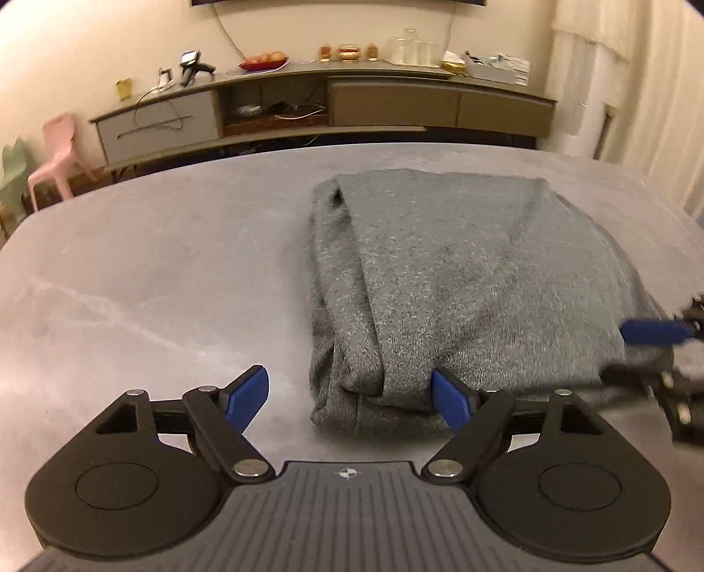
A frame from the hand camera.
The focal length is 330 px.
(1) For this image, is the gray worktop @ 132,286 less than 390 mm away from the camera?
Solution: yes
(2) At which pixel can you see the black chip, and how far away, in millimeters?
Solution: black chip not found
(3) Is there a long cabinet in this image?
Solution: yes
